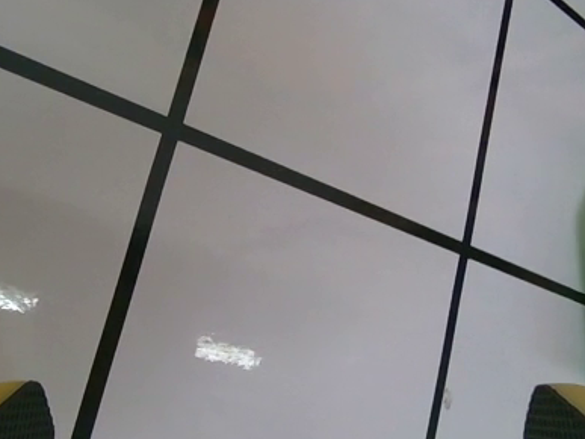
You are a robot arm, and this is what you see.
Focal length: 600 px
Quick one: the table located at <313, 53> nearer the lens than pixel <549, 64>? Reply YES or NO. YES
Hey, which is nearer the camera, pixel <469, 364> or pixel <130, 21>? Answer in a sentence. From the camera's viewpoint, the closer of pixel <469, 364> and pixel <130, 21> is pixel <130, 21>.
depth of pixel <538, 380>
No need to be exact. Answer in a sentence. The camera's distance to pixel <538, 380> comes out to 20 cm.
